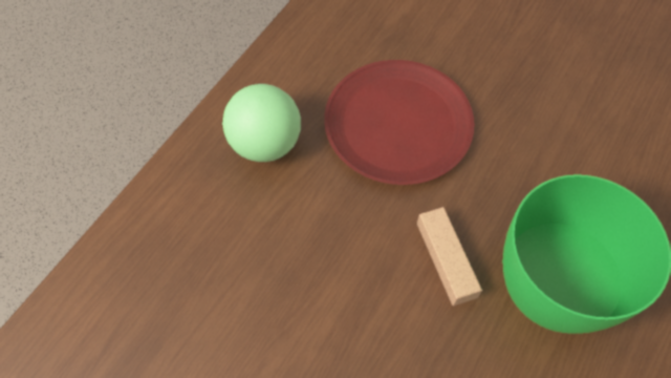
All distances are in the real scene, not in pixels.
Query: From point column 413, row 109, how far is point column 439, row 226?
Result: Around 0.129 meters
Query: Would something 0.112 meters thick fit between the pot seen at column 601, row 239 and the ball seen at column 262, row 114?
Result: Yes
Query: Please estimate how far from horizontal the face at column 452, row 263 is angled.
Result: Around 0 deg
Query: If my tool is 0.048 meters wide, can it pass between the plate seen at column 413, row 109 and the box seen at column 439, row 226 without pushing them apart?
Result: No
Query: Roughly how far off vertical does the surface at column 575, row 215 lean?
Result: Around 13 deg
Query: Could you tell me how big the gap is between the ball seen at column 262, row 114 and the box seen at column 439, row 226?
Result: Around 0.123 meters
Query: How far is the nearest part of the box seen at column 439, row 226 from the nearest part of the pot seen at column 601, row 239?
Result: Around 0.020 meters
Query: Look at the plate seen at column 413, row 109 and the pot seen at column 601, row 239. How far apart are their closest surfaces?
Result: Around 0.076 meters
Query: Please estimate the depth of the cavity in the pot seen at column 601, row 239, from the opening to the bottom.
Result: Around 0.066 meters
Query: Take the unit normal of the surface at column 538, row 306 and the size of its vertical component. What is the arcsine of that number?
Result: Around 4 deg
